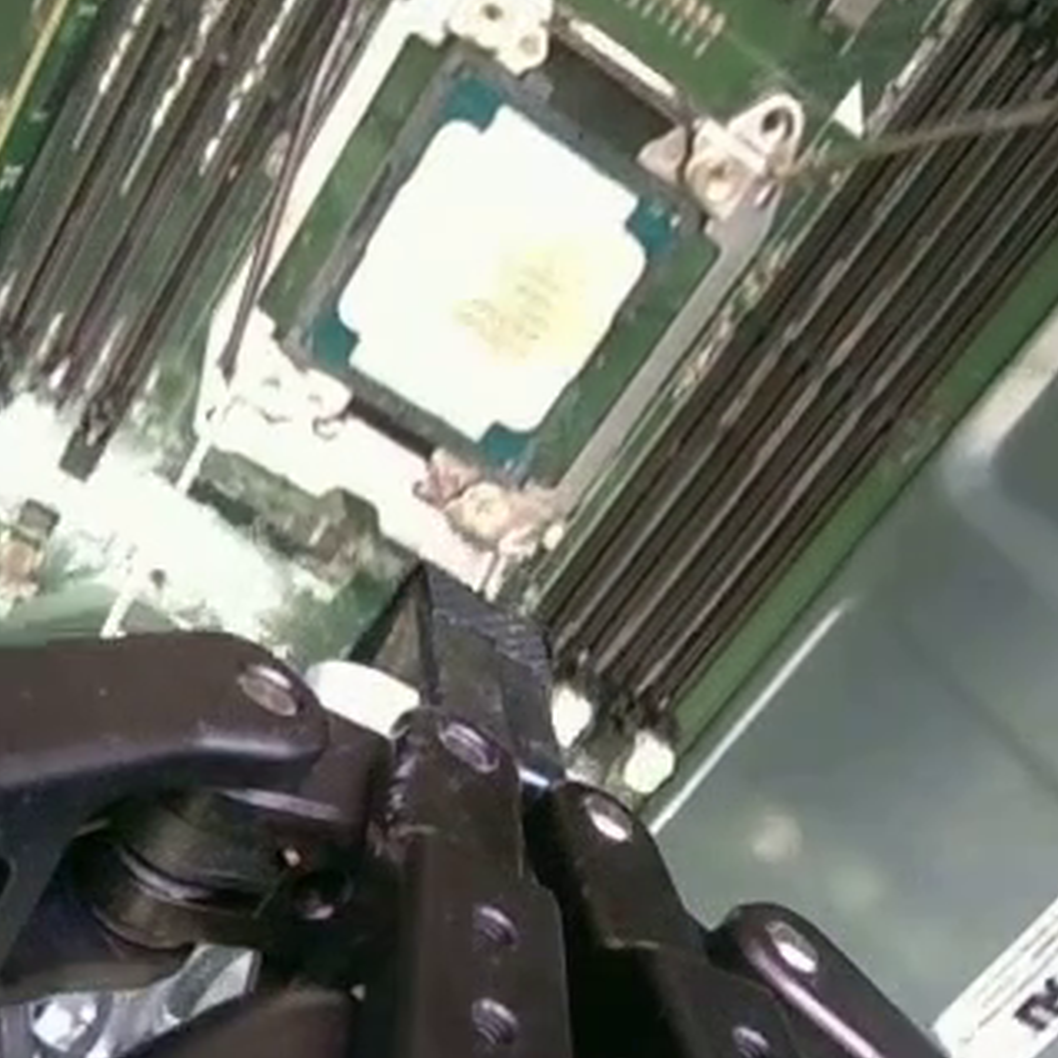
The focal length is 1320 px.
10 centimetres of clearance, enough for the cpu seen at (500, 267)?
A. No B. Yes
B
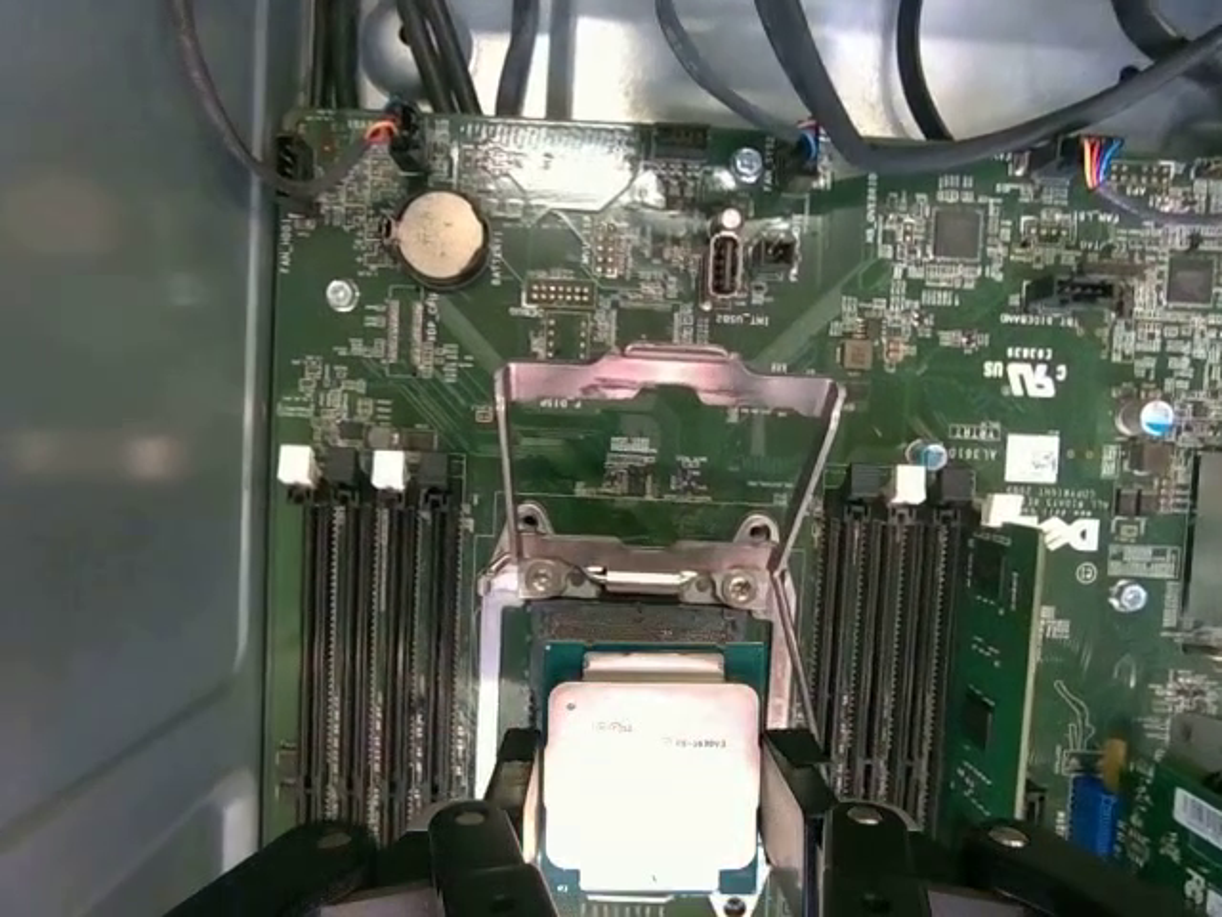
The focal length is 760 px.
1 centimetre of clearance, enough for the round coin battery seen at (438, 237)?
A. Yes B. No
B
